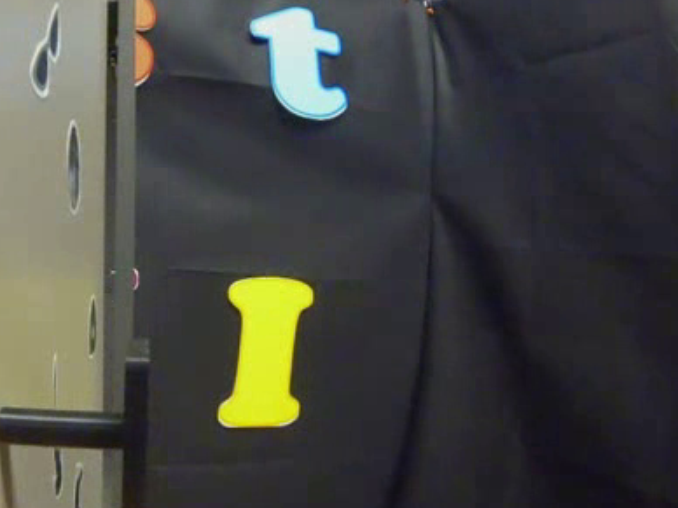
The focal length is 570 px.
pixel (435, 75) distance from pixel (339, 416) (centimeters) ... 79.1
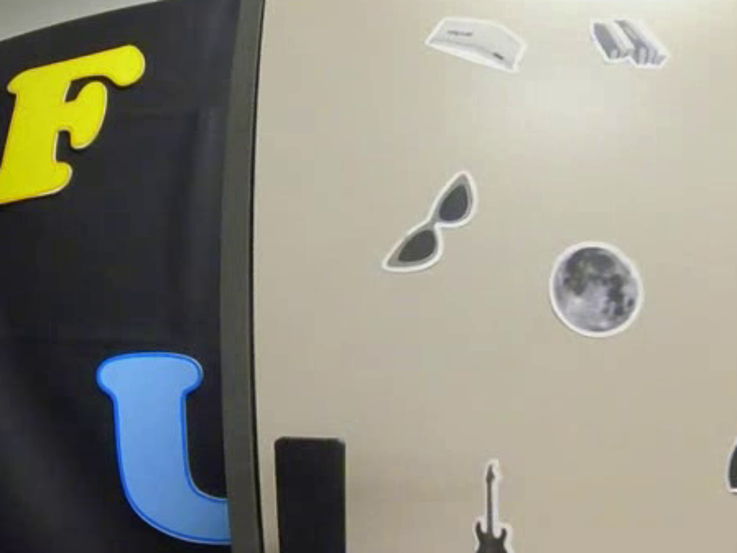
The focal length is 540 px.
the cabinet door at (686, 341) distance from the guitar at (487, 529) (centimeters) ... 13.7
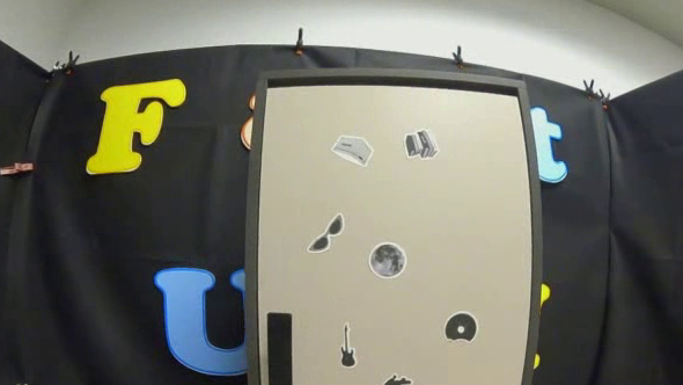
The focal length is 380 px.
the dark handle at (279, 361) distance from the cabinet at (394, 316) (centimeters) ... 15.4
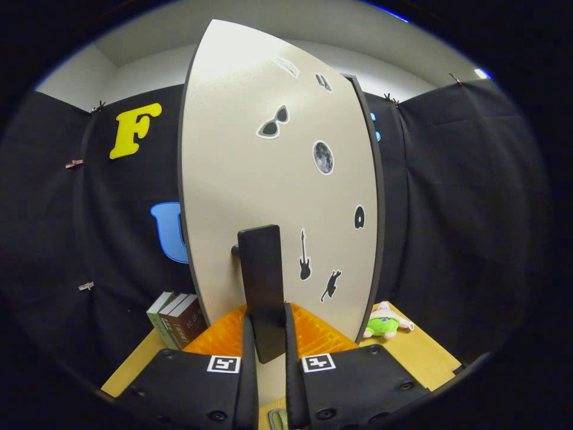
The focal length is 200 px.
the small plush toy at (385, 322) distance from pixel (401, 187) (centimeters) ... 78.7
